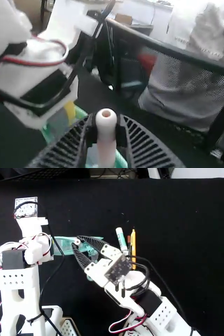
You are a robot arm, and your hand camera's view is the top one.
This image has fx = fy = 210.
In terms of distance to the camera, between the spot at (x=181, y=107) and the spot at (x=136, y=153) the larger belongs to the spot at (x=181, y=107).
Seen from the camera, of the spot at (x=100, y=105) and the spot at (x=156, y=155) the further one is the spot at (x=100, y=105).
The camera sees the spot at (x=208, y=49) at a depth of 57cm.
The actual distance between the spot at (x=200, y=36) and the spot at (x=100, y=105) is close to 34cm.
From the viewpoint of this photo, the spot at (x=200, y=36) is 58cm away.
